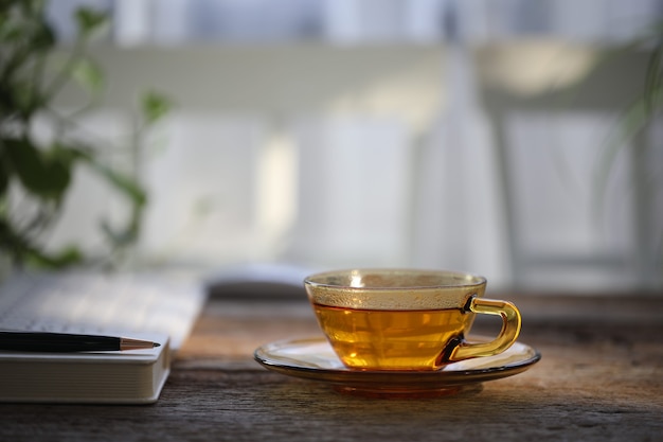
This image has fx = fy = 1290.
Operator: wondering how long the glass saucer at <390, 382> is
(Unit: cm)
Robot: Roughly 14.1 centimeters.
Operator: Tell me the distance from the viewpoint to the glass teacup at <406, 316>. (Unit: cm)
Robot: Roughly 62.5 centimeters.
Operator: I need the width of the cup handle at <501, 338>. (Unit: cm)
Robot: Roughly 2.9 centimeters.
